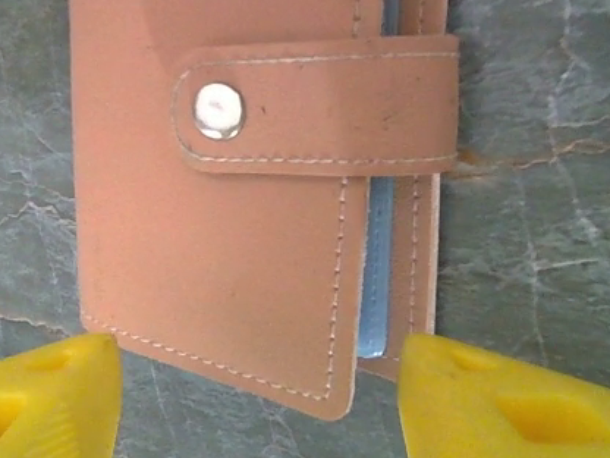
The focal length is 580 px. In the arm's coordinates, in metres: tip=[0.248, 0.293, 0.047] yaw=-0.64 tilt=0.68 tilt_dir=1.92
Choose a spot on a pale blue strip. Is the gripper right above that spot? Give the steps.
Pale blue strip: pixel (376, 289)
Going straight down, the gripper lands at: (283, 344)
Gap right in the image ≈ 0.013 m
Gap up in the image ≈ 0.008 m
Image right, in the arm's axes = (cos(yaw), sin(yaw)) = (cos(-0.64), sin(-0.64)) = (0.802, -0.597)
Image up, in the arm's axes = (-sin(yaw), cos(yaw)) = (0.597, 0.802)
Move = gap right × image right + gap up × image up = 0.013 × (0.802, -0.597) + 0.008 × (0.597, 0.802) = (0.015, -0.001) m
Target = tip + move = (0.248, 0.293) + (0.015, -0.001) = (0.263, 0.292) m
Distance to move = √(0.015² + (-0.001)²) = 0.015 m
Lined up (within 0.02 m)? 0.015 < 0.02, so yes
